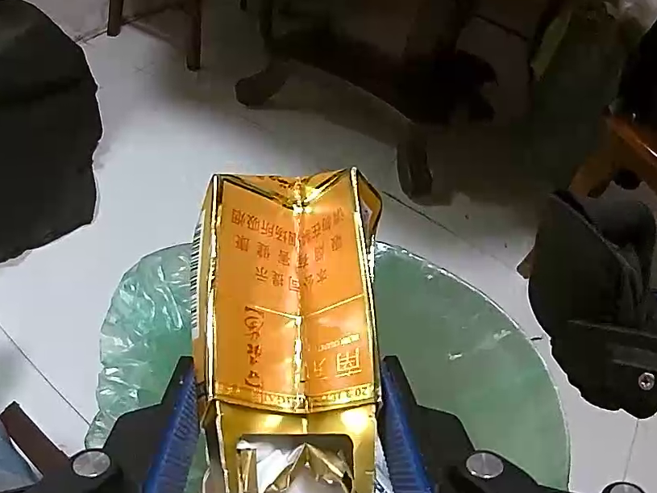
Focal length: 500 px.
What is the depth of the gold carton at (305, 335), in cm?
11.5
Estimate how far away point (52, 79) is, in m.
1.060
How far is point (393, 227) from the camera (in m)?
1.038
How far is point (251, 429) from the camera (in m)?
0.107
